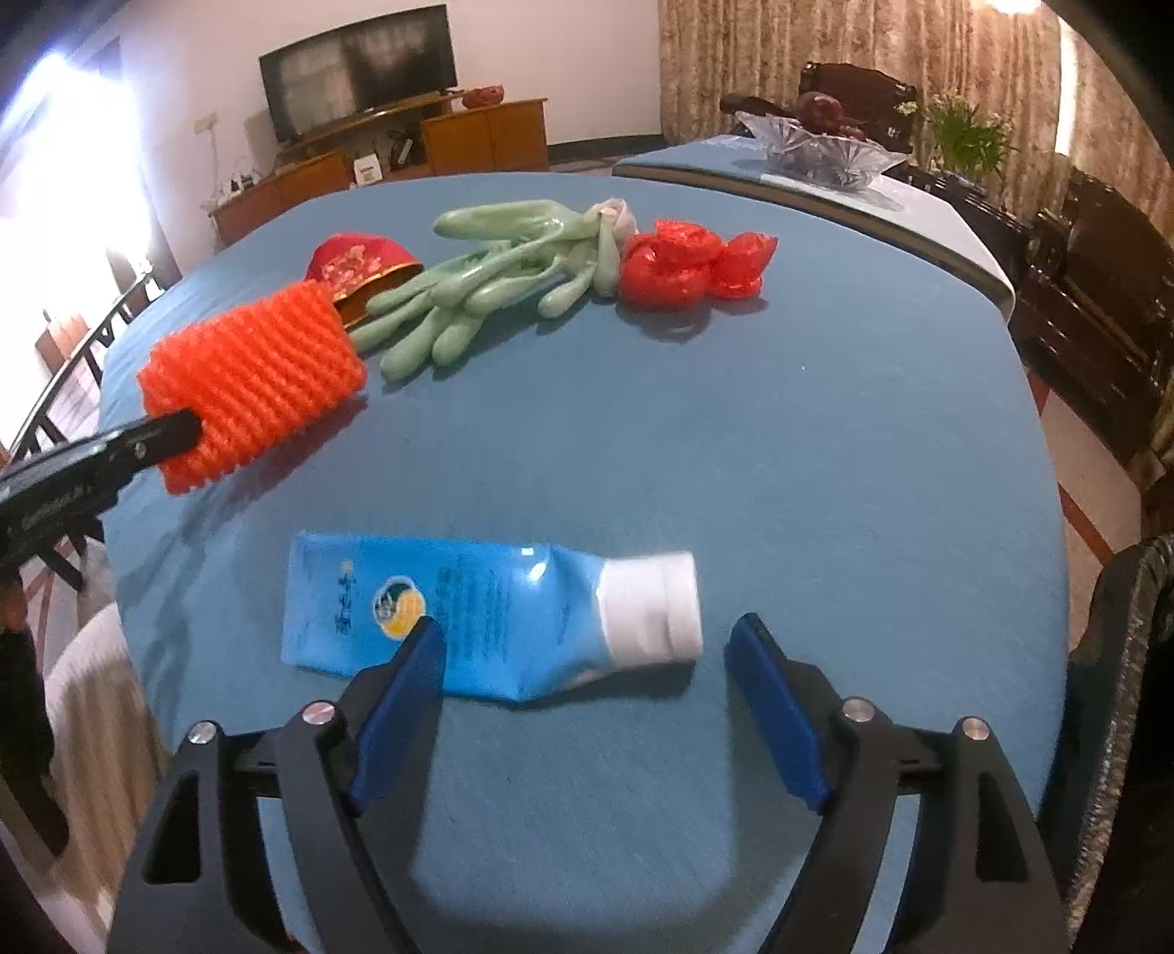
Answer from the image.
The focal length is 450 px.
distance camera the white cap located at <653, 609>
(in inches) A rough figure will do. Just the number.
4
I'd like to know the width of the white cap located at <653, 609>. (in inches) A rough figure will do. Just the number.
1
